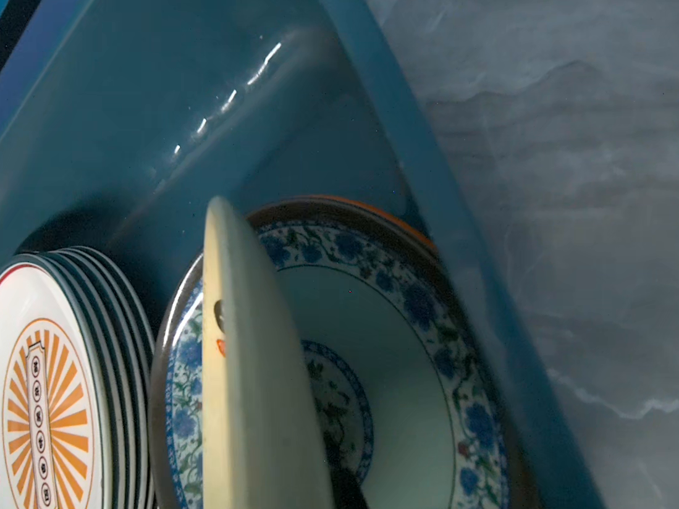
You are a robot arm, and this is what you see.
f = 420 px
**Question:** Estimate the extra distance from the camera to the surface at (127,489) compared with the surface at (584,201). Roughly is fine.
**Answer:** Roughly 0.04m

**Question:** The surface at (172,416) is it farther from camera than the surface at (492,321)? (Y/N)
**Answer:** Y

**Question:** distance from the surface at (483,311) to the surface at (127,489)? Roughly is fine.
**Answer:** Roughly 0.17m

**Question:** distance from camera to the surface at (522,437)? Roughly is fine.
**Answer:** Roughly 0.07m

